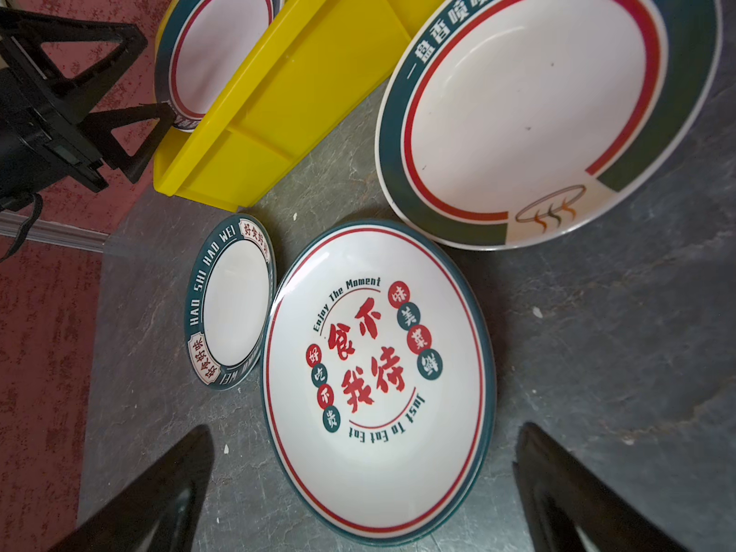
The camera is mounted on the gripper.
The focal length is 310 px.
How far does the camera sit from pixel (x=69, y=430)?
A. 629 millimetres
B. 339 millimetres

A

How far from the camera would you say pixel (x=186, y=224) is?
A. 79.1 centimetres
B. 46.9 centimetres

B

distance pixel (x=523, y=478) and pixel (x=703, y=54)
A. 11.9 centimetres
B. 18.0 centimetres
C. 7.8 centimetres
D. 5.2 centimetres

B

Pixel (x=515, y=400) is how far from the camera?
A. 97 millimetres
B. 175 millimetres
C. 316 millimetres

B

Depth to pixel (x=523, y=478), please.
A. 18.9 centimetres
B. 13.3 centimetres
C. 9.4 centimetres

C

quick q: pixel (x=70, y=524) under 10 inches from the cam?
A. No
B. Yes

A

